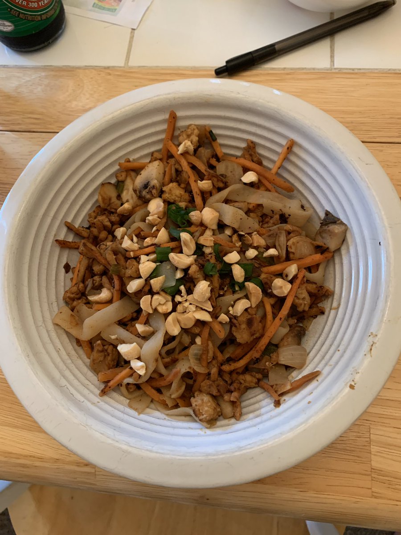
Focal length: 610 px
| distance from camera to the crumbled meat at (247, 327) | 15.5 in. |
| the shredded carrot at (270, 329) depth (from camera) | 15.7 in. |
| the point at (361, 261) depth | 15.0 in. |
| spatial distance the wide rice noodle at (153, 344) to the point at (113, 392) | 1.7 in. |
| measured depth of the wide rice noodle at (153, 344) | 15.4 in. |
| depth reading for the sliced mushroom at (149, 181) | 17.0 in. |
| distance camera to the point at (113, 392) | 15.7 in. |
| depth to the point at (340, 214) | 15.7 in. |
